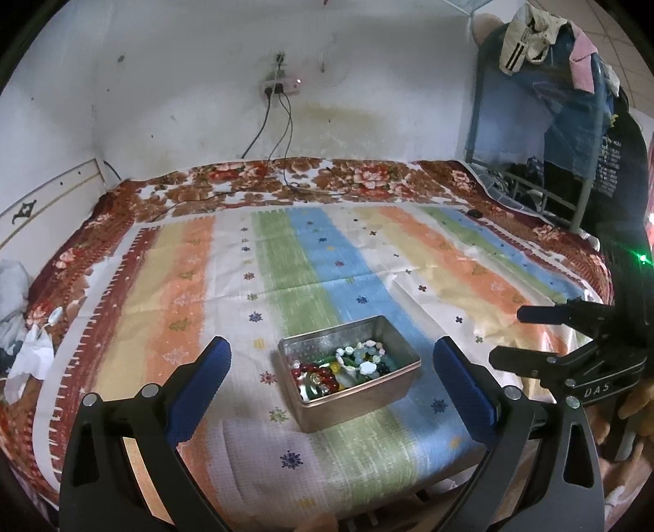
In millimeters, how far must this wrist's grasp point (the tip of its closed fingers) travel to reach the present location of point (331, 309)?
299

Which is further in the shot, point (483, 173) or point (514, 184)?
point (483, 173)

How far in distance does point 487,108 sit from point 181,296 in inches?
72.70

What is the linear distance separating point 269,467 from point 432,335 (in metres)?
0.307

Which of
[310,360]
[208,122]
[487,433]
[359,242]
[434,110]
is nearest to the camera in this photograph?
[487,433]

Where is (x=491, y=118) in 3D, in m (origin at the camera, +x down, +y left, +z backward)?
(-1.008, -1.065, -1.183)

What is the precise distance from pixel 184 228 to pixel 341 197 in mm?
576

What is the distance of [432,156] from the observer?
1.325 metres

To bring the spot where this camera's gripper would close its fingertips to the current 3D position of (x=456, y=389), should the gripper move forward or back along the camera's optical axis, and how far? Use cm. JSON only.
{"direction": "back", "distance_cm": 4.7}

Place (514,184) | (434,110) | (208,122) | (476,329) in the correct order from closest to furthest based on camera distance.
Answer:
(476,329) < (208,122) < (514,184) < (434,110)

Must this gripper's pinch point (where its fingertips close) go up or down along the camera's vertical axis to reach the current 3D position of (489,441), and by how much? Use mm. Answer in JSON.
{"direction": "down", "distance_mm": 19}

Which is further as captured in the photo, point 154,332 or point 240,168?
point 240,168

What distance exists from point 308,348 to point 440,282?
354 millimetres

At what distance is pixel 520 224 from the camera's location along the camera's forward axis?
0.904 meters

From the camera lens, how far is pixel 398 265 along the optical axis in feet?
1.823

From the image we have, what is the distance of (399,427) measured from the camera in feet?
0.810

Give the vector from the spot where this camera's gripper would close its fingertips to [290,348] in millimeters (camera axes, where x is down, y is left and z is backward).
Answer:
(59, 49, -157)

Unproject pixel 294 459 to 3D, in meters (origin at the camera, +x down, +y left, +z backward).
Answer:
(0.199, 0.038, -0.207)

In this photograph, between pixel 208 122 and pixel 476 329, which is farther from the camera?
pixel 208 122

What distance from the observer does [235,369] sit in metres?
0.299

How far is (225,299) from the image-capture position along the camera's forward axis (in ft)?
1.369

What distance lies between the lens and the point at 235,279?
469 millimetres

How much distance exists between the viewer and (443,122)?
3.994ft

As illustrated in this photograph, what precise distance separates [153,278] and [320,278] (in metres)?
0.363

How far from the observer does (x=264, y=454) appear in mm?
206

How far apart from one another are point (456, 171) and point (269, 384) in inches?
55.03

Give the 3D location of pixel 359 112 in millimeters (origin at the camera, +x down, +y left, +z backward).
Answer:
(-798, -143, -1090)
